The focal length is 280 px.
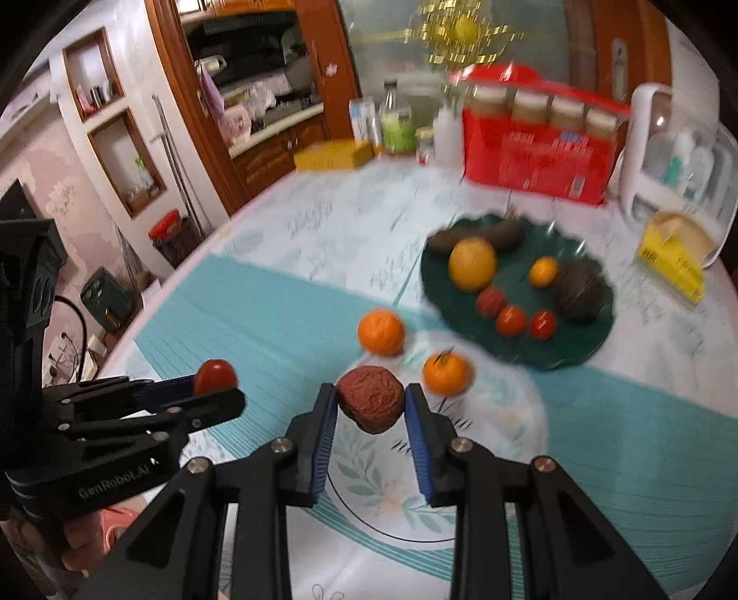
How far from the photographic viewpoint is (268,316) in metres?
0.336

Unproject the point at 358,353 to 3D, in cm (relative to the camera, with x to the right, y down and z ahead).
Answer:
(-1.2, 3.6, 28.0)

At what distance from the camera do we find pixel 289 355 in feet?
0.965

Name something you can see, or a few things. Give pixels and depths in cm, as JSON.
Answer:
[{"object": "wrinkled dark-red fruit", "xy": [370, 405], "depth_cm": 10.8}, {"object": "desk", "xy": [258, 314], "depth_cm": 34.2}]

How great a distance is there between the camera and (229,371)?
0.141 meters

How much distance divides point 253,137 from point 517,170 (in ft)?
4.397

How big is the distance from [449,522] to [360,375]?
0.157 metres

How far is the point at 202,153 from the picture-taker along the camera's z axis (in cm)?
95.0

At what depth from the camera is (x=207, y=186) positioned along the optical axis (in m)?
1.168

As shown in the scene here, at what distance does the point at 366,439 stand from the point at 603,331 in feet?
0.837

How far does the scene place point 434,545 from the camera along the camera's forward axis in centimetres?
15.8

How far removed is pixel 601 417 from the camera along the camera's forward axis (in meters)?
0.184

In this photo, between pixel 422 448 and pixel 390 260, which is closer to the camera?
pixel 422 448

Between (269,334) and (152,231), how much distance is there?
1.259 metres

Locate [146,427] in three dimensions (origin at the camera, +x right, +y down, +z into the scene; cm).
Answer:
(-8.6, 4.2, 7.7)

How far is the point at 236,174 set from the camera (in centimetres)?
111.5

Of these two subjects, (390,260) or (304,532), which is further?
(390,260)

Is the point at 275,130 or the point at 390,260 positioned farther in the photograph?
the point at 275,130
